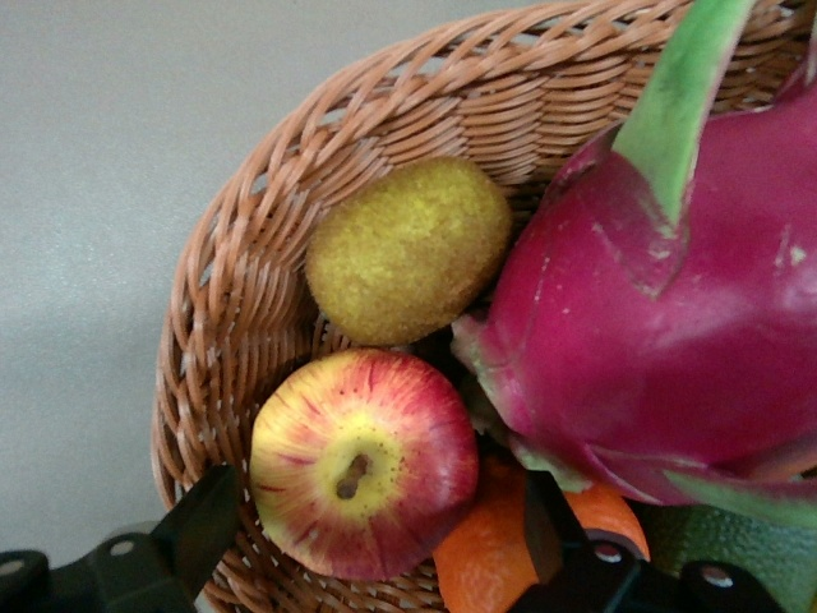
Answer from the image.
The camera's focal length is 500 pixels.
fingertip aim correction toward the apple located at column 364, row 462:
Left by 0.3 cm, then up by 2.1 cm
fingertips to the orange located at column 483, row 562:
Right by 3.2 cm, then down by 1.2 cm, then back by 1.6 cm
offset from gripper axis to the kiwi located at column 404, row 254:
Right by 0.8 cm, then up by 8.0 cm
